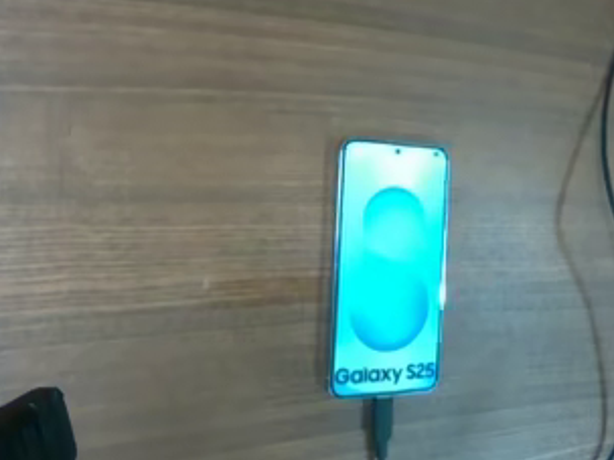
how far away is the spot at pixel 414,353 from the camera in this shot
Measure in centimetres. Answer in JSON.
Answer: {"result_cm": 38.7}
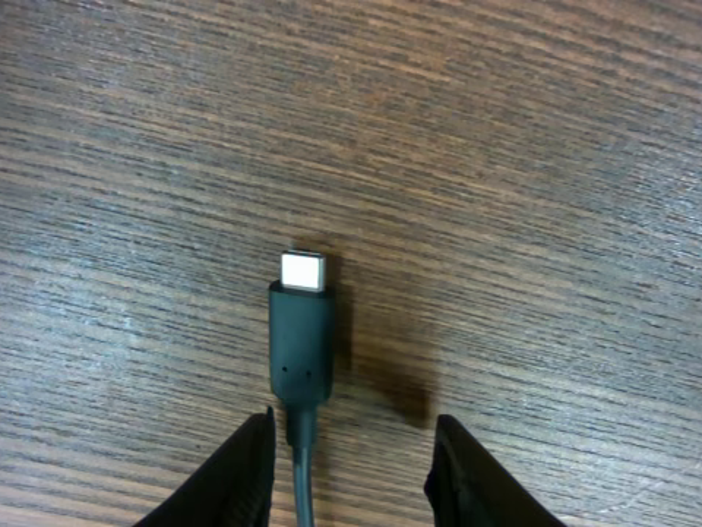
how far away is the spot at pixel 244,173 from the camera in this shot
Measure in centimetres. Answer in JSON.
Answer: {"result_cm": 8.2}
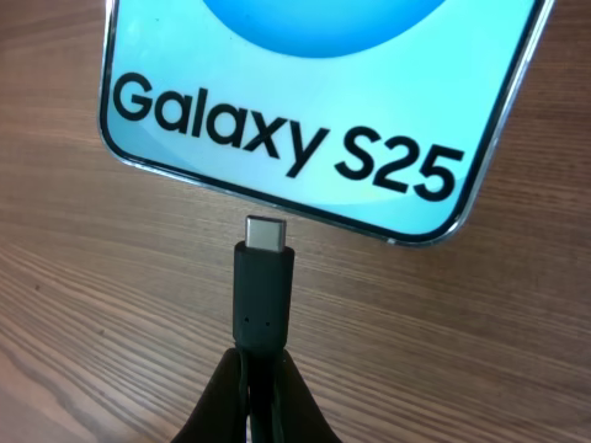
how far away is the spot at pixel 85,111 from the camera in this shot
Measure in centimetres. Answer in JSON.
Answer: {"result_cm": 39.3}
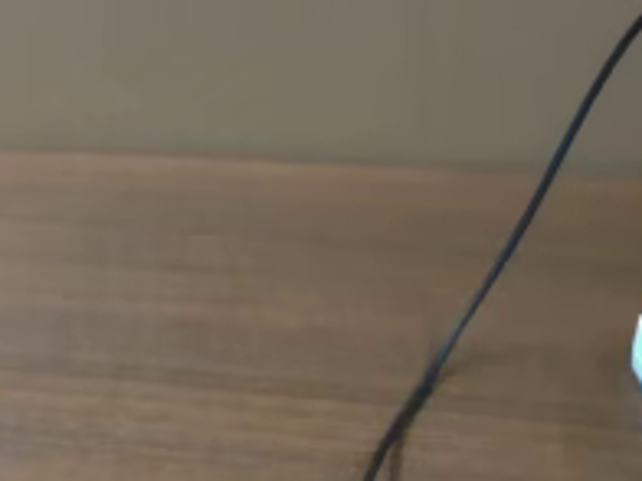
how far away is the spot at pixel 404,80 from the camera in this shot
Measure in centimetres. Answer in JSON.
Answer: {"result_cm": 62.7}
